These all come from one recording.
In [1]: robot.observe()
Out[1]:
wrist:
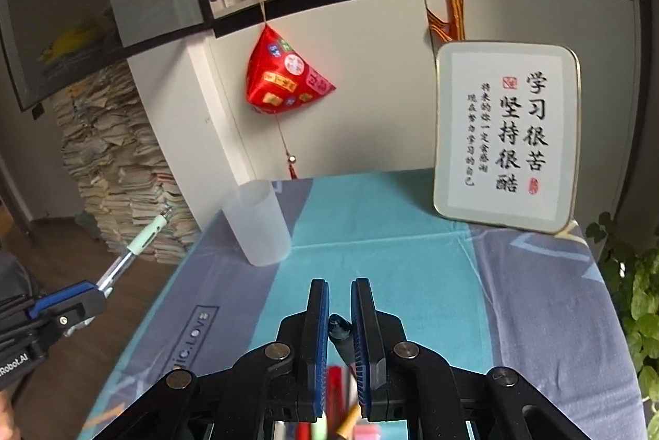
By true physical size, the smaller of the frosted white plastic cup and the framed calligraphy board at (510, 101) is the frosted white plastic cup.
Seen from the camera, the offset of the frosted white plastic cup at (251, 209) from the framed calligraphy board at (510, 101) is 31.8 centimeters to the left, 13.4 centimeters down and 3.2 centimeters forward.
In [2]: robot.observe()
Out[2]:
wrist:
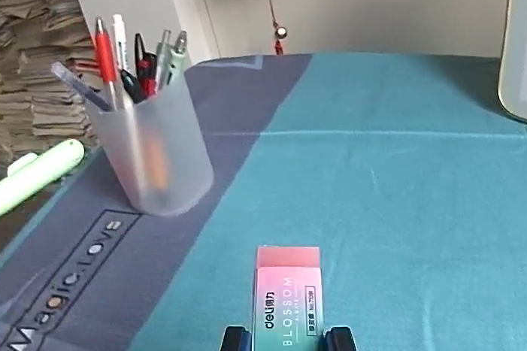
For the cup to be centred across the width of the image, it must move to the right.
